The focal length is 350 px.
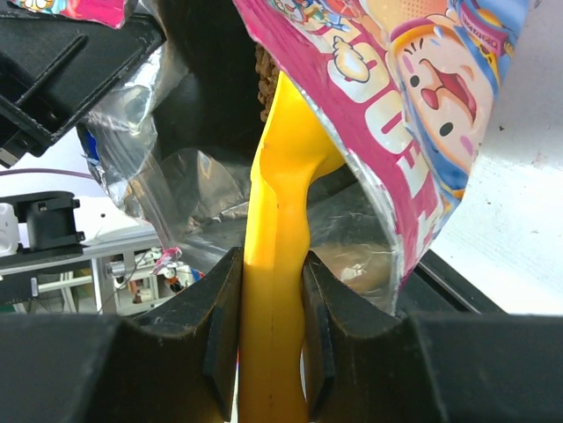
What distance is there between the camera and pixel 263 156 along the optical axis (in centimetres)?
12.9

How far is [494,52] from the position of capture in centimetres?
17.2

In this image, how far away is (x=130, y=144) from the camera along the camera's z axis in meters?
0.18

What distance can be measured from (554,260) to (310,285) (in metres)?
0.25

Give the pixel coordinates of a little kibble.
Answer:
[264, 80]

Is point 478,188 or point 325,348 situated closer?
point 325,348

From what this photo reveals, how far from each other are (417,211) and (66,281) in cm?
315.4

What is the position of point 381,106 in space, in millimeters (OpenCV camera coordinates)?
(37, -38, 127)

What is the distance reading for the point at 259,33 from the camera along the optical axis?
11.1 cm

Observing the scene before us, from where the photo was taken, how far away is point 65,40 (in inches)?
6.62

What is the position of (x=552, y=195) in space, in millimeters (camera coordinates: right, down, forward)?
(199, -11, 249)

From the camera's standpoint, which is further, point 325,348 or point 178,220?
point 178,220

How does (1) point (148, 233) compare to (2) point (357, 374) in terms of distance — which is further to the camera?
(1) point (148, 233)

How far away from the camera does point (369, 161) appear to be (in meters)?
0.12

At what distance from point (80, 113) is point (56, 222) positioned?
357mm

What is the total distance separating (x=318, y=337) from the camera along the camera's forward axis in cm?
7.6

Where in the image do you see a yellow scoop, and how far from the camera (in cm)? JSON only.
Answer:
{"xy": [274, 291], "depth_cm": 11.6}

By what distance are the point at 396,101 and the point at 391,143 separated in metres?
0.02

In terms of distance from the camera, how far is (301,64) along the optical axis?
117 mm
